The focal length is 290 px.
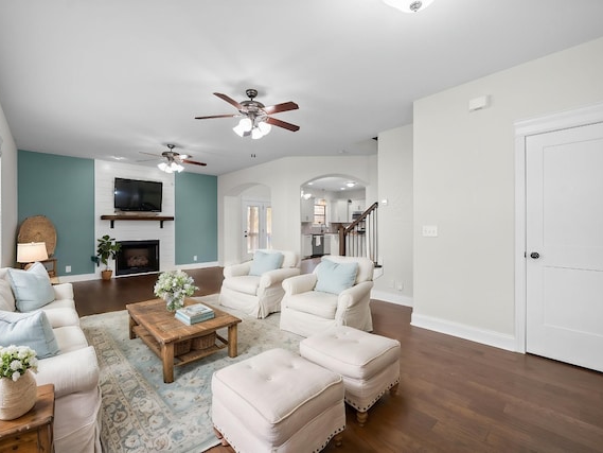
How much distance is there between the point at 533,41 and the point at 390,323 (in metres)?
3.18

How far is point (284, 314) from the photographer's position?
11.1 feet

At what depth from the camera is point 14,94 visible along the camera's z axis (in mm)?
3444

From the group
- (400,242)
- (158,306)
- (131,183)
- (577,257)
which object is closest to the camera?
(577,257)

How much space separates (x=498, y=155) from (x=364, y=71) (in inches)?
63.5

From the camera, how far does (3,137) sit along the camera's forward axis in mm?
3980

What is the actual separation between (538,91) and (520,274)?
1745mm

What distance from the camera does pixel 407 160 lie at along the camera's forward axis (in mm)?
4348

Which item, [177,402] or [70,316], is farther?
[70,316]

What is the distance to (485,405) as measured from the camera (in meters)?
1.99

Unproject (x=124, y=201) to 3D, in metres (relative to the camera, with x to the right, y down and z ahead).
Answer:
(-4.22, -0.61, 7.01)

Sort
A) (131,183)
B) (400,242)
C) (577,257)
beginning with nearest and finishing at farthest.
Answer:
(577,257), (400,242), (131,183)

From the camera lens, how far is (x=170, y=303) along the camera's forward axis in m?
2.88

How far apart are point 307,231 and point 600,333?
9.02m

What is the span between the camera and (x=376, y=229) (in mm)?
5330

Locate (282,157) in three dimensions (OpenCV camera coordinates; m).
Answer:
(-0.42, -1.56, 6.56)

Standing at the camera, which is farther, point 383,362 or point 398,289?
point 398,289

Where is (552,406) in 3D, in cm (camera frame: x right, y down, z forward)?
(175, 125, 197)

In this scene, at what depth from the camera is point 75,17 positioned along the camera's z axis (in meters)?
2.17

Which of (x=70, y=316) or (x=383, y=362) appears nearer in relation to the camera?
(x=383, y=362)

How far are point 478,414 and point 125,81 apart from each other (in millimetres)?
4276

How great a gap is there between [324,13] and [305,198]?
8713mm

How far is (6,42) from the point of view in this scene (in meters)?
2.48
